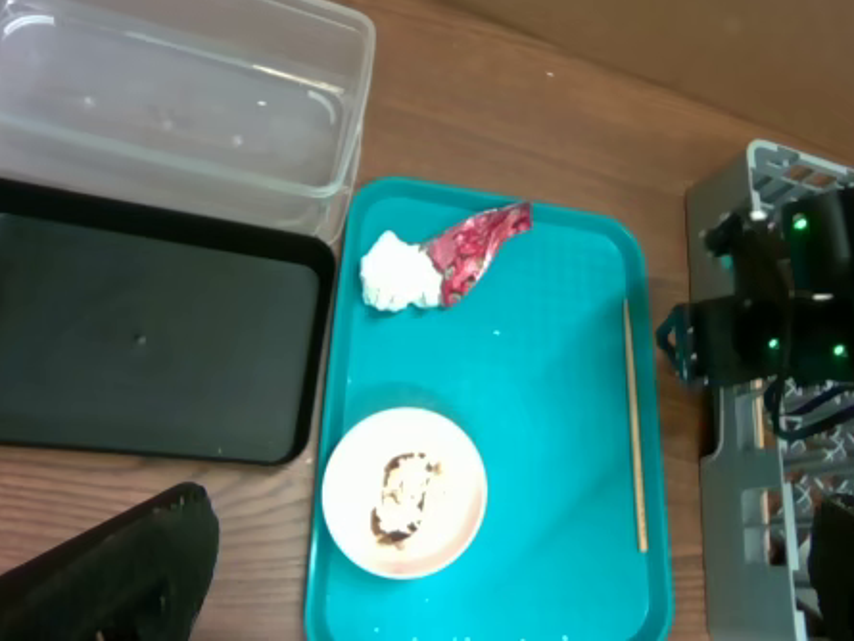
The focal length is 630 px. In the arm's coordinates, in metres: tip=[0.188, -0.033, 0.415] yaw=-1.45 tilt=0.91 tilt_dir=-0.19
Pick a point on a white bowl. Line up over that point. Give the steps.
White bowl: pixel (402, 430)
Where the gripper would land: (300, 547)
Error right in the image ≈ 0.064 m
Error up in the image ≈ 0.086 m
Image right, in the arm's axes = (cos(yaw), sin(yaw)) = (cos(-1.45), sin(-1.45)) = (0.121, -0.993)
Image up, in the arm's axes = (-sin(yaw), cos(yaw)) = (0.993, 0.121)
Move = error right · image right + error up · image up = 0.064 · (0.121, -0.993) + 0.086 · (0.993, 0.121) = (0.093, -0.053) m
Goal = tip + move = (0.188, -0.033) + (0.093, -0.053) = (0.281, -0.086) m
Length of the move = √(0.093² + (-0.053)²) = 0.107 m
Lined up to begin with (within 0.02 m)? 0.107 ≥ 0.02, so no
